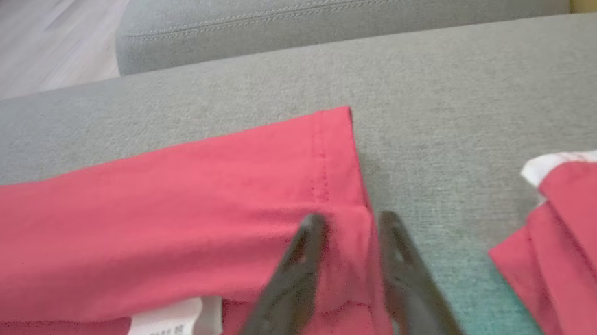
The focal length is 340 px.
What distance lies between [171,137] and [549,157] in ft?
0.578

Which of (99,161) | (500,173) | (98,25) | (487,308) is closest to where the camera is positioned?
(487,308)

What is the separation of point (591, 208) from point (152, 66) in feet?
1.455

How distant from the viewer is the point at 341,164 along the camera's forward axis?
0.114 metres

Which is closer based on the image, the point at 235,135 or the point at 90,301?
the point at 90,301

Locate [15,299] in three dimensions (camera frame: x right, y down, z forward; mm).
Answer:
(-91, 43, 115)

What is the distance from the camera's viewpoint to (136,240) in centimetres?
11.3

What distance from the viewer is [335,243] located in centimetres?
9.7

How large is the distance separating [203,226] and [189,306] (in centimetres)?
2.4

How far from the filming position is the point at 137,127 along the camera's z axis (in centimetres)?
21.2

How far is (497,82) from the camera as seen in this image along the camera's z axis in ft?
0.554

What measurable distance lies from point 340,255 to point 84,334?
0.092 meters

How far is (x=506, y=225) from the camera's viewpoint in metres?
0.112

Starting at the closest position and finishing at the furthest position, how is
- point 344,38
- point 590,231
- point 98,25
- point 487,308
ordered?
point 590,231 → point 487,308 → point 344,38 → point 98,25

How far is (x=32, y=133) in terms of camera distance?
24.3 centimetres

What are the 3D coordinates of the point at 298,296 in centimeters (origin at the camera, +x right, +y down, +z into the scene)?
(0.0, 2.9, 7.4)

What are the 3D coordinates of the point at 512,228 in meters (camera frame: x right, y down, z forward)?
(0.077, 0.022, 0.111)

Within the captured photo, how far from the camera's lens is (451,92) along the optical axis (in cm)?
17.1

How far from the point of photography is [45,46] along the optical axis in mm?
1392

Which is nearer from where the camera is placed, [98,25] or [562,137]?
[562,137]

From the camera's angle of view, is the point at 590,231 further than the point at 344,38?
No

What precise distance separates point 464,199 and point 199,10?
1.240ft

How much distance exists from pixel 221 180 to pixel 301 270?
0.179ft
